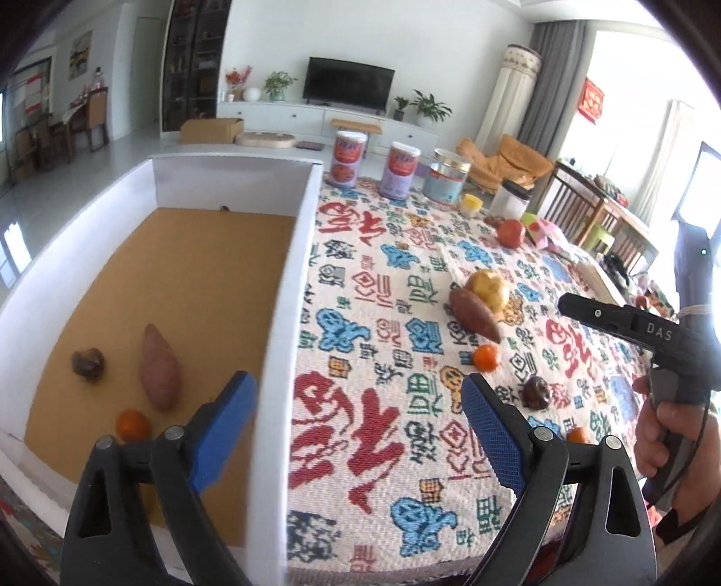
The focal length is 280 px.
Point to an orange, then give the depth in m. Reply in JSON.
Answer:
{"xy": [133, 425], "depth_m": 0.154}

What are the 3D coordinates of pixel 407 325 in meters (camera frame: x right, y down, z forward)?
(0.061, 0.032, 0.334)

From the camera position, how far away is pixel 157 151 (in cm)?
201.1

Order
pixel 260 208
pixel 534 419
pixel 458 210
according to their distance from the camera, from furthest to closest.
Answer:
pixel 458 210
pixel 260 208
pixel 534 419

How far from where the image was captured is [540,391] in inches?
10.56

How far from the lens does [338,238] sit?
1.418ft

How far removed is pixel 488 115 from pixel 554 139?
2.467ft

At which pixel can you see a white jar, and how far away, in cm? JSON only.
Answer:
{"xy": [509, 198], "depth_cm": 56.6}

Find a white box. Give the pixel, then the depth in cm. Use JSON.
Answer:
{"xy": [289, 279], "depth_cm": 20.1}

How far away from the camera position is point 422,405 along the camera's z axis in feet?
0.853

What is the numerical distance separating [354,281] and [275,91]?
2946 millimetres

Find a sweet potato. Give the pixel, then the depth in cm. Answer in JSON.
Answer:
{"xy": [159, 367], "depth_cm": 19.1}

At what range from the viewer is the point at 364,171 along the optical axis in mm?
2152

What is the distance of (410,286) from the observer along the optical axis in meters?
0.387

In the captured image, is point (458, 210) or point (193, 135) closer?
point (458, 210)

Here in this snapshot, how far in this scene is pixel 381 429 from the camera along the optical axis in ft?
0.771

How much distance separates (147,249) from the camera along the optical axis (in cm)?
32.1

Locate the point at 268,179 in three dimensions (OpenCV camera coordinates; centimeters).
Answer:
(-13.9, -18.7, 39.5)

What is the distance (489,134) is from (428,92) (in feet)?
2.536

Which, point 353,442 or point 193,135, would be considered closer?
point 353,442

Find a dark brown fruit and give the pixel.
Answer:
[89,364]

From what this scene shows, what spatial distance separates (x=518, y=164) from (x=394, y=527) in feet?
8.809
